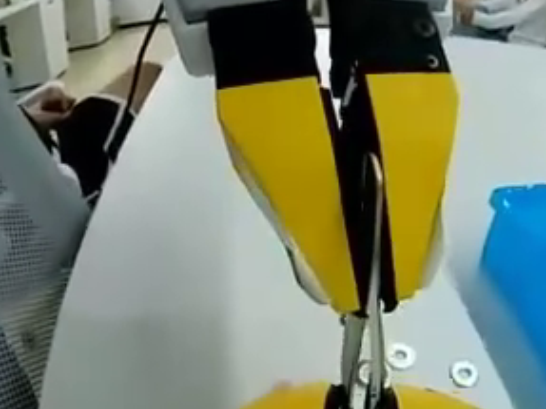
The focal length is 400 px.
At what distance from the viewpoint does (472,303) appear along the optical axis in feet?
0.71

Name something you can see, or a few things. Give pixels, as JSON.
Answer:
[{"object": "tweezers", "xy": [362, 356]}]

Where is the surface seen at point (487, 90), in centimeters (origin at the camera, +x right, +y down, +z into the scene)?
(30.4, -16.9, 50.4)

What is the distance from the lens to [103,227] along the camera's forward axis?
28.9cm

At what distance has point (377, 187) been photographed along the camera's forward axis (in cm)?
7.5

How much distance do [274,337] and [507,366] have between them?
129mm

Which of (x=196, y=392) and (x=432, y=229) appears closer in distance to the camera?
(x=432, y=229)

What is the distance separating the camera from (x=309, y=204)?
0.07 metres

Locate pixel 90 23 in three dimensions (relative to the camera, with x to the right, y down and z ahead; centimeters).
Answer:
(-196.5, -178.8, 353.5)

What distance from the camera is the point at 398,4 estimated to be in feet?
0.28

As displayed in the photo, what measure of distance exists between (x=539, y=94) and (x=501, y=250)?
44.4 cm

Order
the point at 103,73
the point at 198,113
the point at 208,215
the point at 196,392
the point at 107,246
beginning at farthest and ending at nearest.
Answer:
1. the point at 103,73
2. the point at 198,113
3. the point at 208,215
4. the point at 107,246
5. the point at 196,392

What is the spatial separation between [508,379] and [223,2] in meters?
0.21

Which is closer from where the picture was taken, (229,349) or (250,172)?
(250,172)

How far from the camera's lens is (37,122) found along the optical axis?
70.8 cm

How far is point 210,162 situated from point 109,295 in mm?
159

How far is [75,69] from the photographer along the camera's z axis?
3.15 meters

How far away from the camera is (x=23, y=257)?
0.855ft
